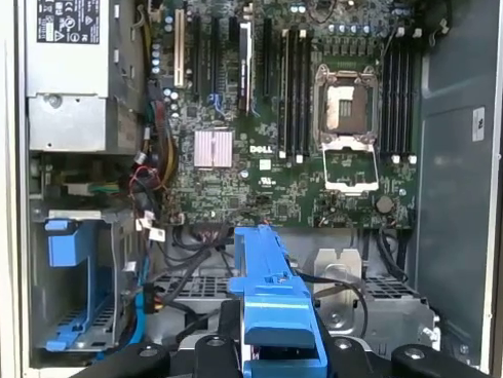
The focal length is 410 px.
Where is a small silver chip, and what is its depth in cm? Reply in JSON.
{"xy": [213, 145], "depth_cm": 48.3}
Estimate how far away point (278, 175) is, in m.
0.494
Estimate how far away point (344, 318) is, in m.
0.421
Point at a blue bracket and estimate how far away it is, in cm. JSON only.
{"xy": [288, 364], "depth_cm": 10.6}
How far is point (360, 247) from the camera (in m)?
0.524
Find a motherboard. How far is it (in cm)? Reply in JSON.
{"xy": [272, 74], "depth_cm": 48.3}
